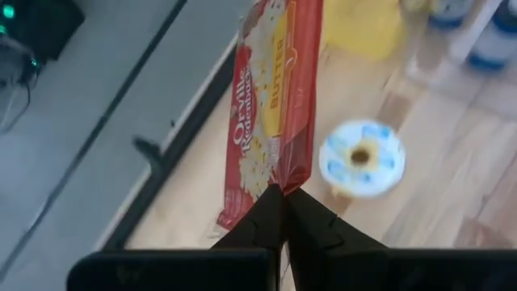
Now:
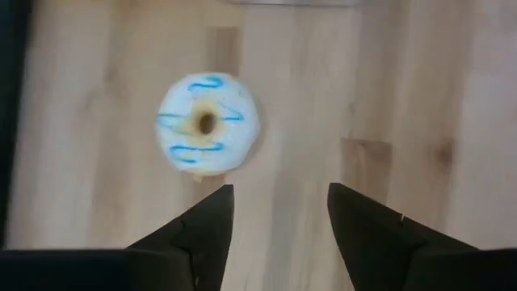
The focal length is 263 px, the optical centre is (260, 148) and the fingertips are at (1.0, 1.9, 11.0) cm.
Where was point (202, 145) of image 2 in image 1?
[352, 171]
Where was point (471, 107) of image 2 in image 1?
out of view
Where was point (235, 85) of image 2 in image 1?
[396, 141]
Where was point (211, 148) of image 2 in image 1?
[358, 177]
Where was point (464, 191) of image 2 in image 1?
out of view
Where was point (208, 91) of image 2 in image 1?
[376, 136]
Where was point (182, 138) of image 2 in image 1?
[339, 160]
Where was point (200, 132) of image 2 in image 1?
[354, 161]
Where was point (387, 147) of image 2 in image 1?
[507, 244]
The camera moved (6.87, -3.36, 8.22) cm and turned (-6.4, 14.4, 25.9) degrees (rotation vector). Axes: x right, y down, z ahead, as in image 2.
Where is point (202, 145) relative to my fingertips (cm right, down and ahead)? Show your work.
In image 1: (352, 171)
Lens distortion: small
With the camera's turn undone = (352, 171) rotated by (6.4, -14.4, -25.9) degrees = (279, 116)
Disparity in x = 279 - 202 = 77 px
Pixels from centre = 279 - 260 = 19 px
Depth = (focal length · move right - pixels from centre · move ahead) / disparity = (263 · 6.87 - 19 · 8.22) / 77 = (1806.81 - 156.18) / 77 = 1650.63 / 77 = 21.4 cm
Right of the camera = (x - centre x) · depth / focal length = (202 - 260) · 21.4 / 263 = -4.7 cm
Down from the camera = (y - centre y) · depth / focal length = (145 - 148) · 21.4 / 263 = -0.2 cm
Offset = (right, down, depth) - fingertips = (-4.7, -0.2, 21.4) - (1.0, 1.9, 11.0) = (-5.7, -2.1, 10.4) cm
Is that point where the fingertips would close? no
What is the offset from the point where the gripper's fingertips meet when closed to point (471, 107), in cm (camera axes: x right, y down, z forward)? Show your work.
In image 1: out of view, so can't triangulate
Estimated depth ≈ 19.7 cm
Right of the camera ≈ 16.1 cm
Down from the camera ≈ -3.1 cm
Offset = (right, down, depth) - fingertips = (16.1, -3.1, 19.7) - (1.0, 1.9, 11.0) = (15.1, -5.0, 8.7) cm
Is that point where the fingertips would close? no
